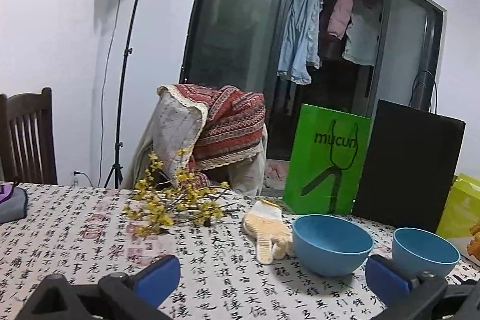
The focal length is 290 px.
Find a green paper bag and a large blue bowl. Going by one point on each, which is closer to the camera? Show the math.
Green paper bag: pixel (331, 141), depth: about 70.6 cm
Large blue bowl: pixel (315, 232), depth: about 57.1 cm
Compare the depths: 57.1 < 70.6
Closer: large blue bowl
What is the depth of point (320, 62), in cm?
296.7
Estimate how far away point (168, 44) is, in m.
1.654
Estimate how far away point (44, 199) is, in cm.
53.7
